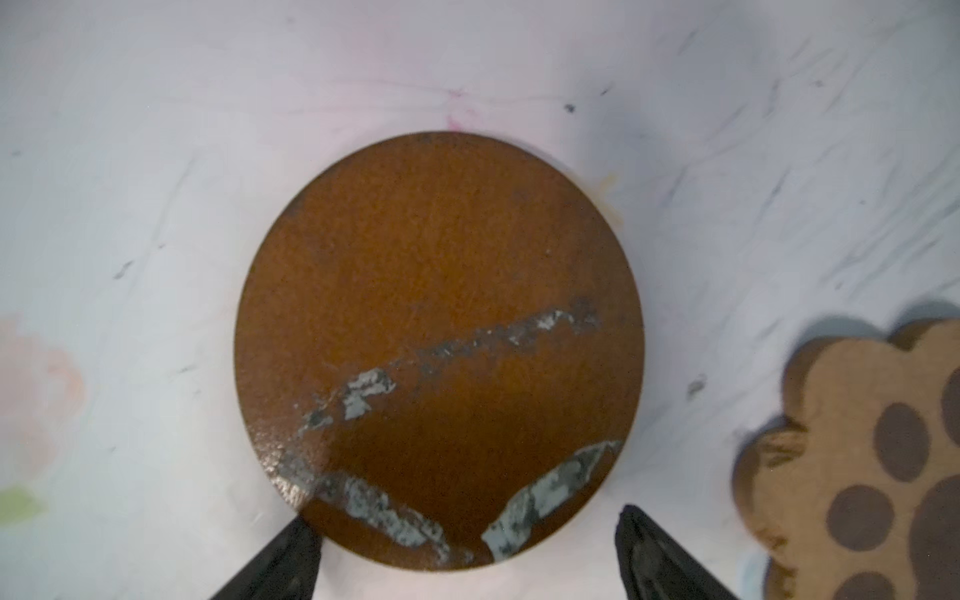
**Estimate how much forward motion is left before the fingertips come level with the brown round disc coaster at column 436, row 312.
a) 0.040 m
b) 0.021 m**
b

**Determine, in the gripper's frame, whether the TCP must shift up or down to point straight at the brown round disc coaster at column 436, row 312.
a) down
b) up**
b

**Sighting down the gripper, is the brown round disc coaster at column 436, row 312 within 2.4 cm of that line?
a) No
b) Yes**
a

